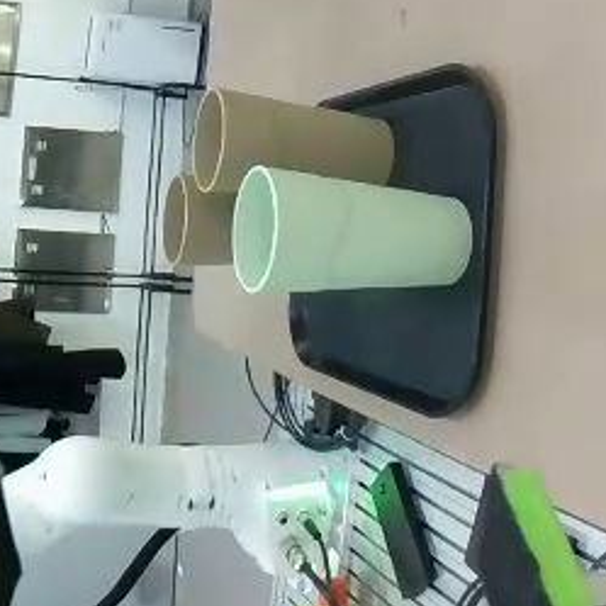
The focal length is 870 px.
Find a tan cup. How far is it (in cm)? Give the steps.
Position in the image: (247, 132)
Opposite edges: (195, 141), (393, 141)
Size in pixels = 393 − 195 = 198 px
True size ≈ 17.0 cm
Distance = focal length × true size ÷ size in pixels = 870 × 17.0 ÷ 198 = 74.7 cm
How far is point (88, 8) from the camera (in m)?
4.572
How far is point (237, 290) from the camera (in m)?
1.121
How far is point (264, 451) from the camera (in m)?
1.139
